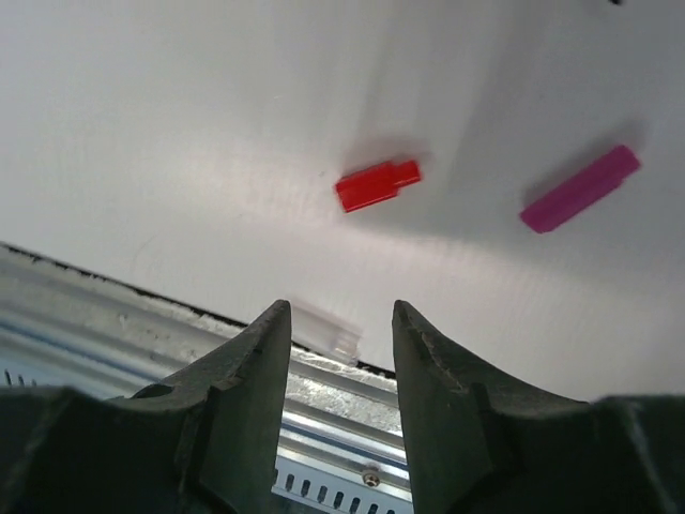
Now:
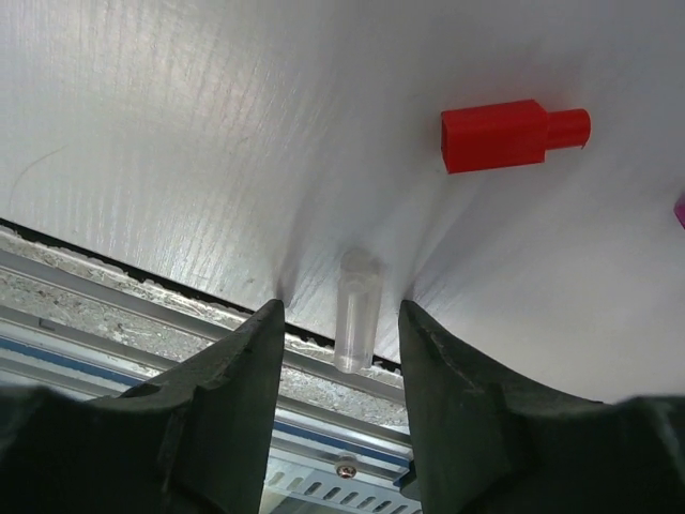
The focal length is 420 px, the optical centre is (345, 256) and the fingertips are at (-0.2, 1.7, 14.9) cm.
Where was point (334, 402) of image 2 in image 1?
[344, 408]
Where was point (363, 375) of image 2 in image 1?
[357, 380]
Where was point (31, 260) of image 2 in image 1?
[141, 309]
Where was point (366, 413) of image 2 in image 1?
[372, 419]
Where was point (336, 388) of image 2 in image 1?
[342, 394]
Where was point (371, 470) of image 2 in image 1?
[393, 480]
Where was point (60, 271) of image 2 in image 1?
[156, 314]
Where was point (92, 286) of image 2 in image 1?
[174, 323]
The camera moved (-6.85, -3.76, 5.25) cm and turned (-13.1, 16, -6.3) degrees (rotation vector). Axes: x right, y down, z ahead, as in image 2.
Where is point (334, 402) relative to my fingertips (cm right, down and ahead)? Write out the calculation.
Same point in image 1: (344, 408)
Lens distortion: small
Without the rotation = (344, 408) rotated by (13.1, -16, 6.3) degrees = (215, 302)
Shift in x = 215 − 334 = -119 px
Pixels from centre = 215 − 345 = -130 px
Depth = (focal length × move right − pixels from centre × move ahead) ÷ shift = (420 × (-6.85) − (-130) × 5.25) ÷ (-119) = (-2877 − (-682.5)) ÷ (-119) = -2194.5 ÷ (-119) = 18.4 cm
Right of the camera = (x − centre x) × depth ÷ focal length = (334 − 345) × 18.4 ÷ 420 = -0.5 cm
Down from the camera = (y − centre y) × depth ÷ focal length = (402 − 256) × 18.4 ÷ 420 = 6.4 cm
Offset = (right, down, depth) − fingertips = (-0.5, 6.4, 18.4) − (-0.2, 1.7, 14.9) = (-0.3, 4.7, 3.5) cm
Would closing now pinch that exact spot? no
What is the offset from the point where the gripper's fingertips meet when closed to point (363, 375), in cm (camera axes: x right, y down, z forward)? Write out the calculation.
Same point in image 1: (357, 380)
Lens distortion: small
Without the rotation = (357, 380) rotated by (13.1, -16, 6.3) degrees = (231, 277)
Shift in x = 231 − 363 = -132 px
Pixels from centre = 231 − 345 = -114 px
Depth = (focal length × move right − pixels from centre × move ahead) ÷ shift = (420 × (-6.85) − (-114) × 5.25) ÷ (-132) = (-2877 − (-598.5)) ÷ (-132) = -2278.5 ÷ (-132) = 17.3 cm
Right of the camera = (x − centre x) × depth ÷ focal length = (363 − 345) × 17.3 ÷ 420 = 0.7 cm
Down from the camera = (y − centre y) × depth ÷ focal length = (375 − 256) × 17.3 ÷ 420 = 4.9 cm
Offset = (right, down, depth) − fingertips = (0.7, 4.9, 17.3) − (-0.2, 1.7, 14.9) = (0.9, 3.2, 2.4) cm
Would closing now pinch that exact spot? no
